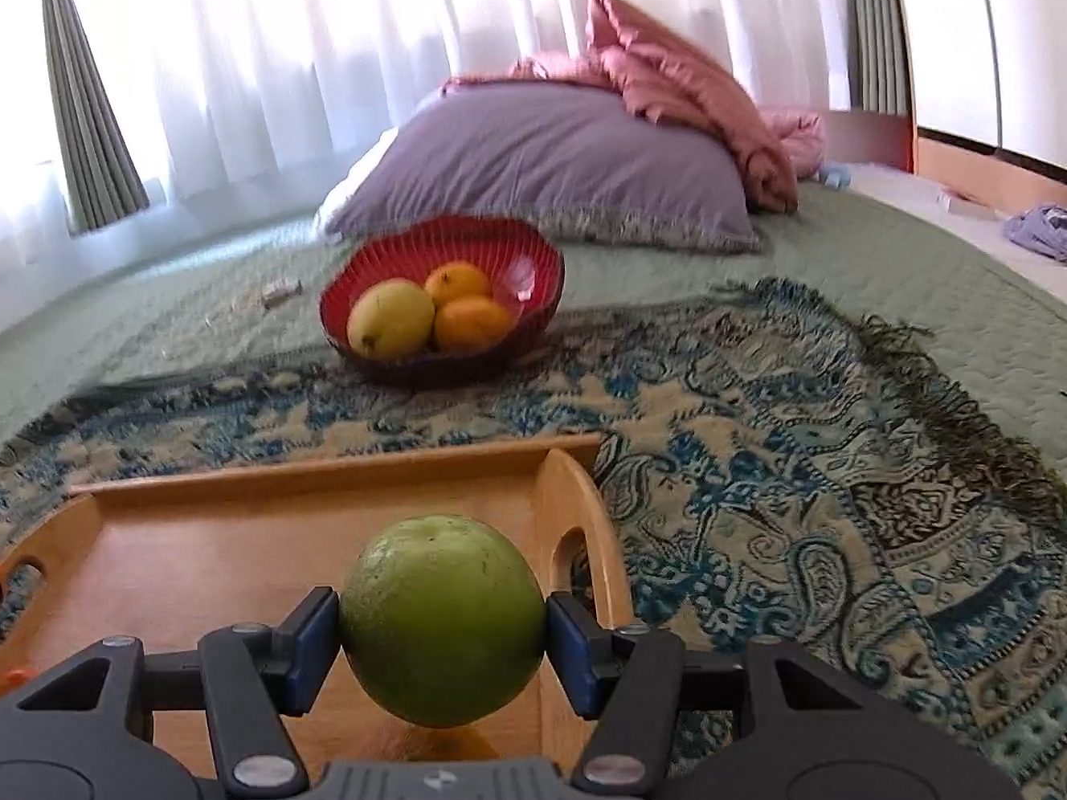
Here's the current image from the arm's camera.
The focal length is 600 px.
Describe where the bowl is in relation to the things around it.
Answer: The bowl sits on the patterned throw, behind the wooden tray and in front of the pillow.
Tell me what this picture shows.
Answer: A gripper holds a round green fruit over a wooden tray on a bed, with a red bowl of yellow and orange fruit and a purple pillow behind it.
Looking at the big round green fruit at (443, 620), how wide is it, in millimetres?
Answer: about 45 mm
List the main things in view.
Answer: A gripper, a round green fruit, a wooden tray, a red bowl of fruit, a patterned throw, a purple pillow, pink bedding and curtains are in view.
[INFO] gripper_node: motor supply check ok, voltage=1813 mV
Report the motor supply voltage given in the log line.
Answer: The motor supply voltage is 1813 mV.
